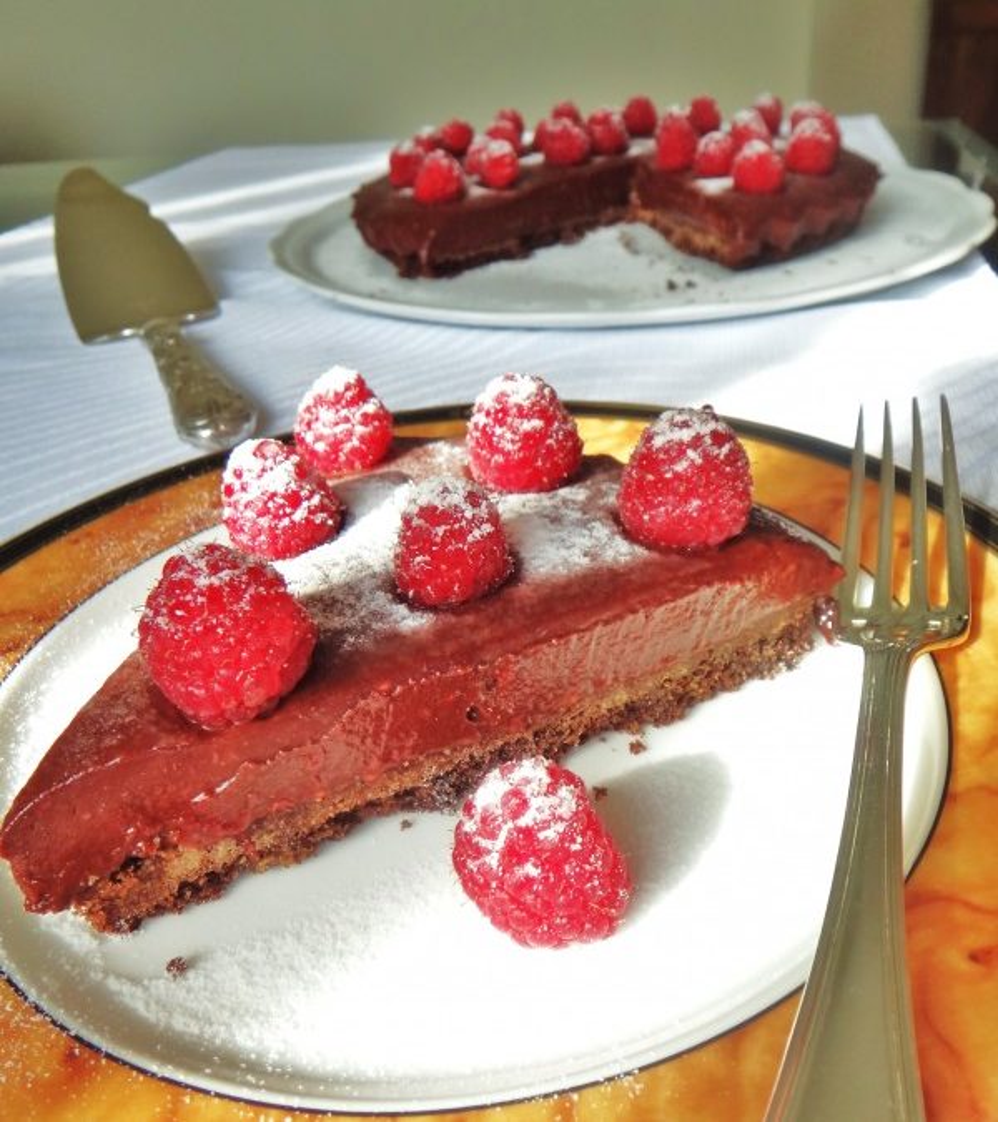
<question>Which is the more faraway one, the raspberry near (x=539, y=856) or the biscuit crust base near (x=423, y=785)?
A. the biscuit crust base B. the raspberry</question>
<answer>A</answer>
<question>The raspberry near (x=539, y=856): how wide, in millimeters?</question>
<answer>18 millimeters</answer>
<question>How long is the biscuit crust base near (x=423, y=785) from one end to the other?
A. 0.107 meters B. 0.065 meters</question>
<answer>A</answer>
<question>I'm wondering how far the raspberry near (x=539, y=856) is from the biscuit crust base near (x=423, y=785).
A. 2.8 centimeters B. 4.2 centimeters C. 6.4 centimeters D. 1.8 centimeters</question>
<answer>B</answer>
